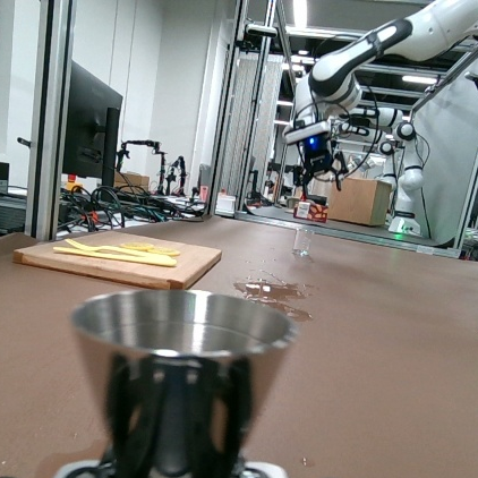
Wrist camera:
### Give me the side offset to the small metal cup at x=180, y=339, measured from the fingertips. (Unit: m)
Right 0.002 meters.

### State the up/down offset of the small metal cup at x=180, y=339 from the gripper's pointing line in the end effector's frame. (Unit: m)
Up 0.044 meters.

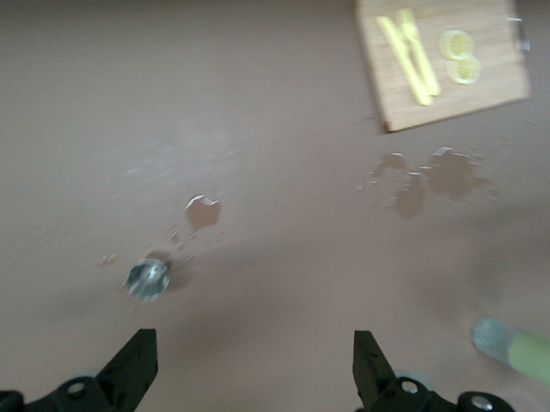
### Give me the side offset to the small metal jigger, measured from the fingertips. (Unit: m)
Left 0.188 meters.

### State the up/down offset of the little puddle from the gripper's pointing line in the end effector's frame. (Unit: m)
Up 0.027 meters.

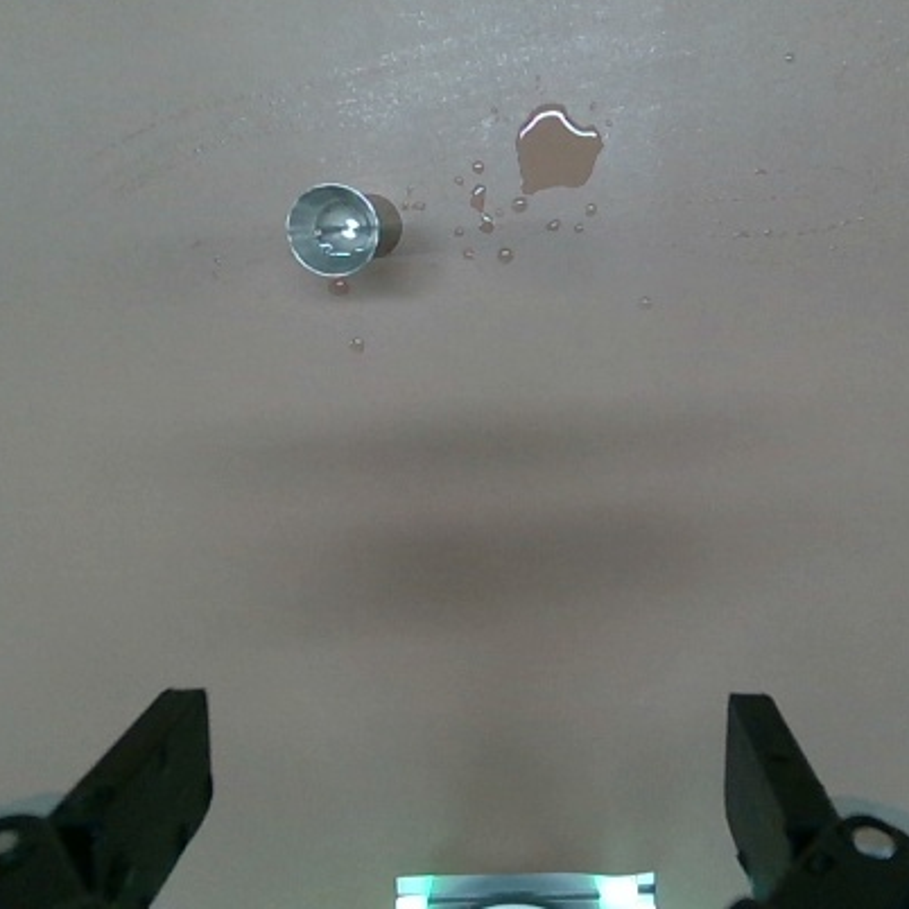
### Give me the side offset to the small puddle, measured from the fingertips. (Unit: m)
Right 0.031 meters.

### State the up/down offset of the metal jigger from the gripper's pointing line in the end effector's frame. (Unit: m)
Up 0.114 meters.

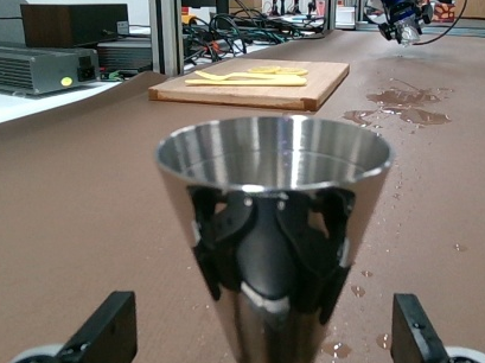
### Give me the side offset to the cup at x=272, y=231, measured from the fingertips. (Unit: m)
Right 0.006 meters.

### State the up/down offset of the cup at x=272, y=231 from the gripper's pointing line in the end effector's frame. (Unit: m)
Up 0.051 meters.

